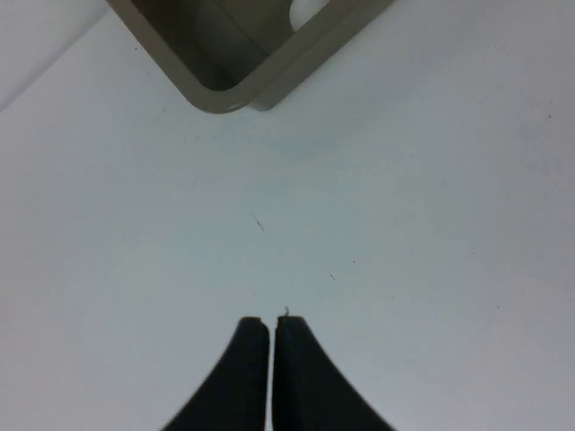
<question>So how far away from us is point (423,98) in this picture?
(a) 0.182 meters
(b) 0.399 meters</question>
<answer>b</answer>
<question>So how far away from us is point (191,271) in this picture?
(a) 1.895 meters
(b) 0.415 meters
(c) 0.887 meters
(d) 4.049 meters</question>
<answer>b</answer>
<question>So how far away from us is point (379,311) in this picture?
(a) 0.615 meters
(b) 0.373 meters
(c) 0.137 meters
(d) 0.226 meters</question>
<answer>b</answer>
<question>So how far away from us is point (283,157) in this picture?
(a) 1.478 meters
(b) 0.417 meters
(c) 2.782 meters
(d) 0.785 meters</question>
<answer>b</answer>
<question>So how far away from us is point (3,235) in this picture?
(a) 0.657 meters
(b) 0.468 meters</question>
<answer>b</answer>
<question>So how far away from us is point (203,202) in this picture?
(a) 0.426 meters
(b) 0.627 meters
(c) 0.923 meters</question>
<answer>a</answer>
